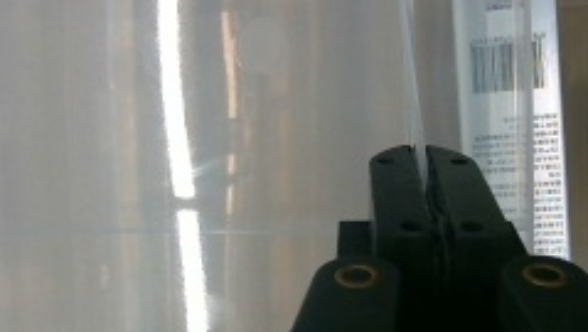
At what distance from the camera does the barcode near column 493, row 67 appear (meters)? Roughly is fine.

0.18 meters

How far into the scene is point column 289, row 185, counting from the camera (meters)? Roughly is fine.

0.25 meters

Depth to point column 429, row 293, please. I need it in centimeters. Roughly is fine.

8 centimeters

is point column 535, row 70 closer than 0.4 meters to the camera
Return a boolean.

true

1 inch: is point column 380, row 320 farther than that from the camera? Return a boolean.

true

